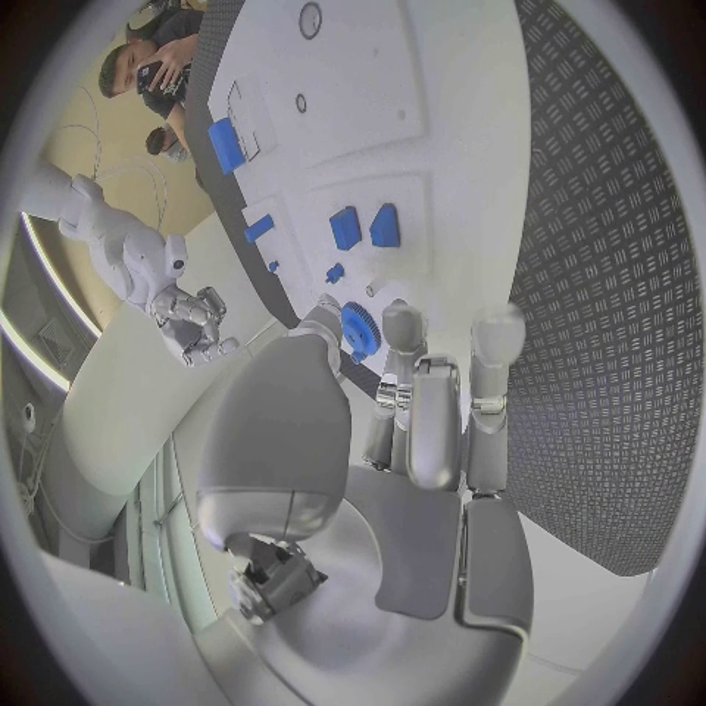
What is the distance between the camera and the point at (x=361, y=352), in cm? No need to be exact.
25 cm.

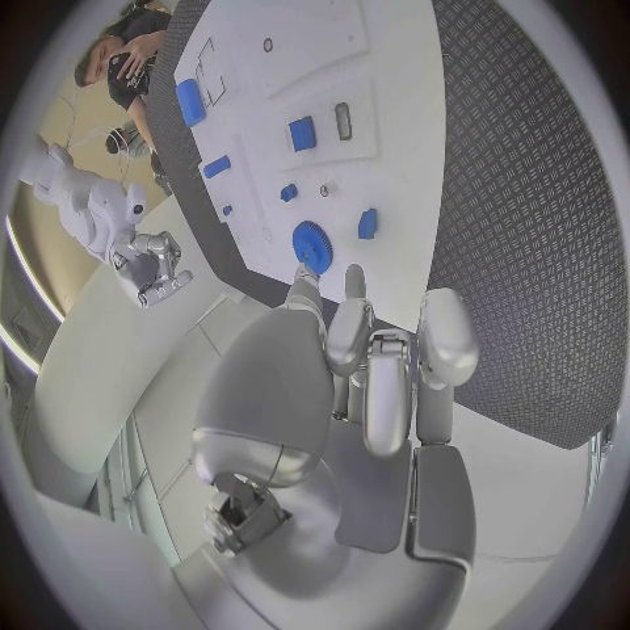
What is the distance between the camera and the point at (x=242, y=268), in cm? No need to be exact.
44 cm.

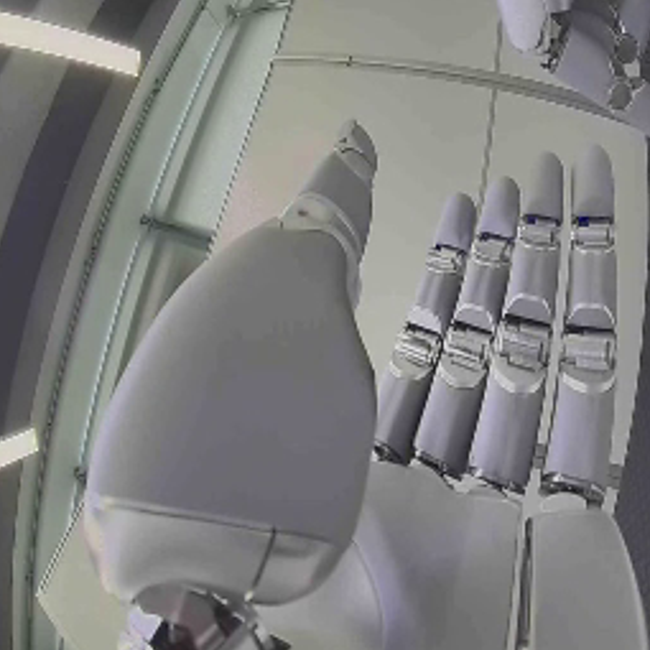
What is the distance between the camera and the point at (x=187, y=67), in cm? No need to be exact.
181 cm.

